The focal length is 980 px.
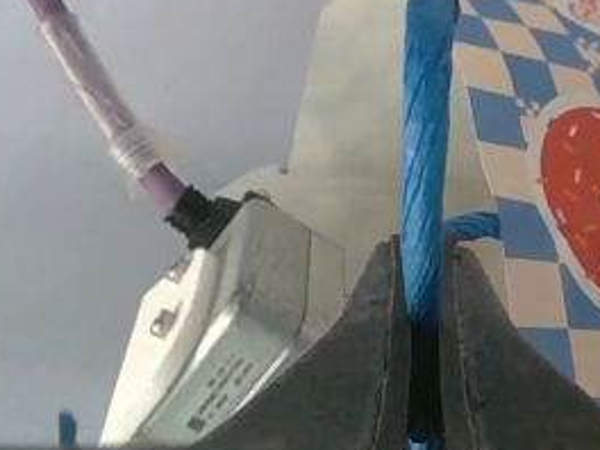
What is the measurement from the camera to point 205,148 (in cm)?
78.9

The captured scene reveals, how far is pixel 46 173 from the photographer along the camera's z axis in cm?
75.7

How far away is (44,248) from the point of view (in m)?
0.784

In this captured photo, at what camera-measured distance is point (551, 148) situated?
175 millimetres

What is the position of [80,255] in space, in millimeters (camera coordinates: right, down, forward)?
(-166, 22, 797)

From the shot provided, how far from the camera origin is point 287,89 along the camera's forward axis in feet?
2.585

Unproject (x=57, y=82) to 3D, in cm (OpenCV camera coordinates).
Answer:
(-17.0, -10.3, 72.8)

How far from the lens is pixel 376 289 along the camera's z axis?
0.122 m

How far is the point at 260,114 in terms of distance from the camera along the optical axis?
0.790 meters

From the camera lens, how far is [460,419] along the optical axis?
0.085m

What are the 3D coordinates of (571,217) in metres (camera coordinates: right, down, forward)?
(0.048, -0.001, 0.168)

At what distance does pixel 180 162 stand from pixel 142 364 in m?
0.597

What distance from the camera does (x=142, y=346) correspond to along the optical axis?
0.658ft
